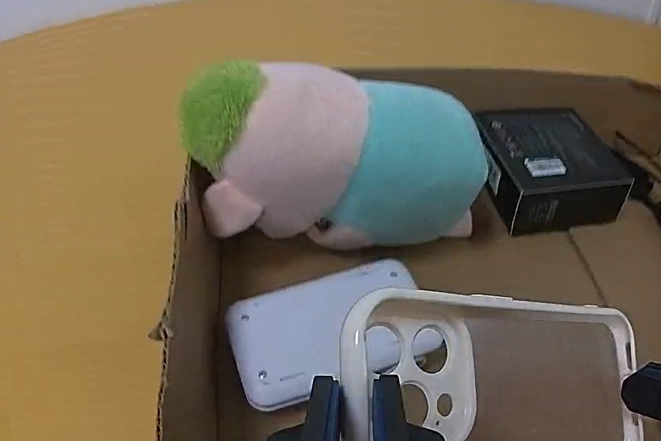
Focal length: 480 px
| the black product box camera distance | 31 centimetres |
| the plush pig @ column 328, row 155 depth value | 24 centimetres |
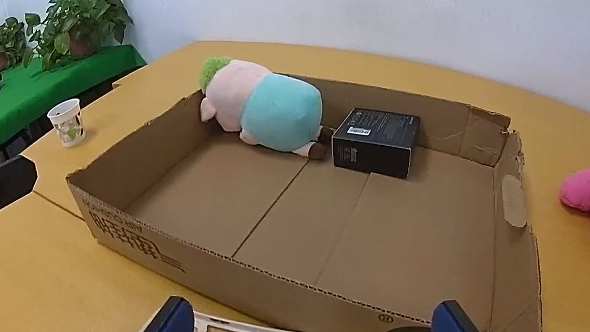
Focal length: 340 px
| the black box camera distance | 40 centimetres |
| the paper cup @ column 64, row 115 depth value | 47 centimetres |
